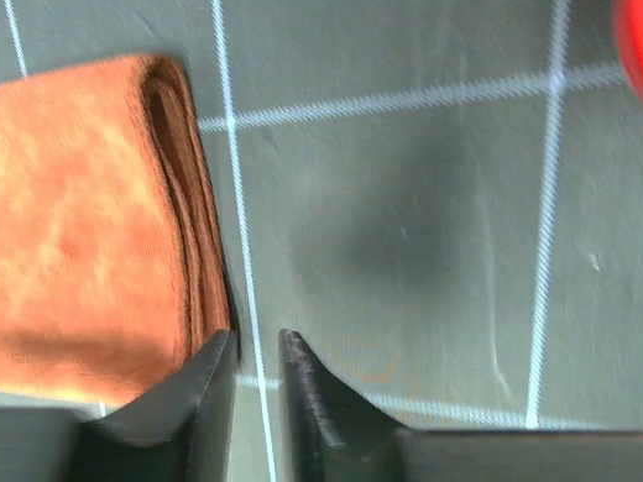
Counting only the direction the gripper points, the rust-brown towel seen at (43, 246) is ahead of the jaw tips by 79mm.
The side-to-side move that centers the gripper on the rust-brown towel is 103mm left.
